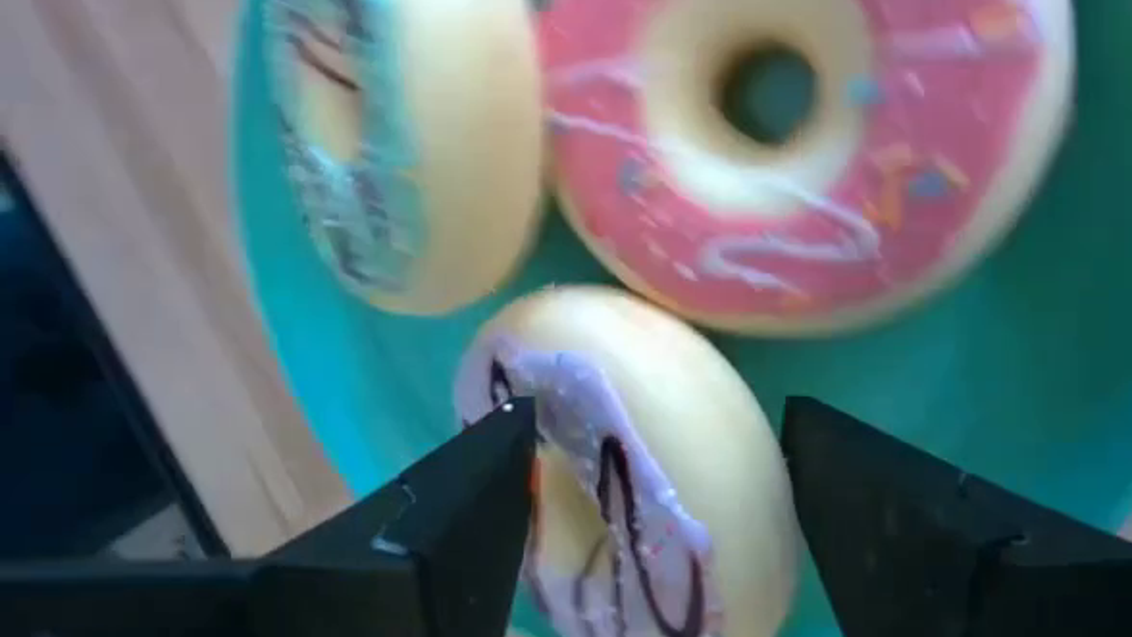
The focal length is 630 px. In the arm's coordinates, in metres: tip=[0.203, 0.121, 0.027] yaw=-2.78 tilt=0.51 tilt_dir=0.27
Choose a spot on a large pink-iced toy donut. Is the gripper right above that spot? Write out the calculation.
Large pink-iced toy donut: pixel (784, 239)
Where the gripper would land: (674, 431)
Error right in the image ≈ 0.015 m
Error up in the image ≈ 0.034 m
Image right, in the arm's axes = (cos(yaw), sin(yaw)) = (cos(-2.78), sin(-2.78)) = (-0.935, -0.354)
Image up, in the arm's axes = (-sin(yaw), cos(yaw)) = (0.354, -0.935)
Move = error right × image right + error up × image up = 0.015 × (-0.935, -0.354) + 0.034 × (0.354, -0.935) = (-0.002, -0.037) m
Target = tip + move = (0.203, 0.121) + (-0.002, -0.037) = (0.201, 0.084) m
Length of the move = √((-0.002)² + (-0.037)²) = 0.037 m
Lined up (within 0.02 m)? 0.037 ≥ 0.02, so no
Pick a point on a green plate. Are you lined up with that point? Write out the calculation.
Green plate: pixel (1042, 376)
Where the gripper would land: (674, 431)
Error right in the image ≈ 0.054 m
Error up in the image ≈ 0.010 m
Image right, in the arm's axes = (cos(yaw), sin(yaw)) = (cos(-2.78), sin(-2.78)) = (-0.935, -0.354)
Image up, in the arm's axes = (-sin(yaw), cos(yaw)) = (0.354, -0.935)
Move = error right × image right + error up × image up = 0.054 × (-0.935, -0.354) + 0.010 × (0.354, -0.935) = (-0.047, -0.028) m
Target = tip + move = (0.203, 0.121) + (-0.047, -0.028) = (0.156, 0.093) m
Length of the move = √((-0.047)² + (-0.028)²) = 0.055 m
Lined up (within 0.02 m)? 0.055 ≥ 0.02, so no
